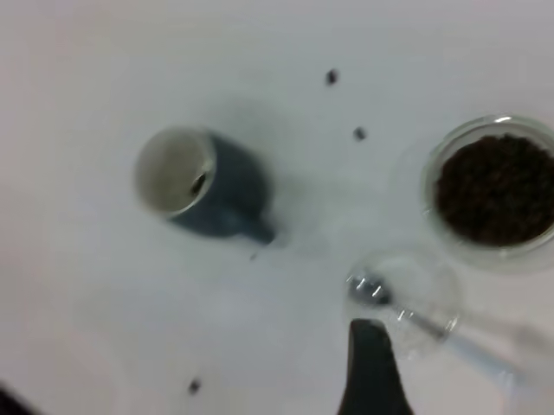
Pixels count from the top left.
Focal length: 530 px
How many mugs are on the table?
There is one mug.
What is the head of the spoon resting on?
A clear round dish
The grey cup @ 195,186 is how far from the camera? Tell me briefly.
0.425m or so.
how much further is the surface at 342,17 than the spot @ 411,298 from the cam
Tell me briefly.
Something like 0.069m.
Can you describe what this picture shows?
A slightly blurry view from above of a white surface with a dark grey mug, a clear bowl of dark brown bits, a spoon on a clear round dish, and a few small dark pieces scattered around.
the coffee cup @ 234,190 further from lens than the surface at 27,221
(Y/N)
N
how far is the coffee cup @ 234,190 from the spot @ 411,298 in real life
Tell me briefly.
Approximately 0.160m.
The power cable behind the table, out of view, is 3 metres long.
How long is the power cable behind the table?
3 metres
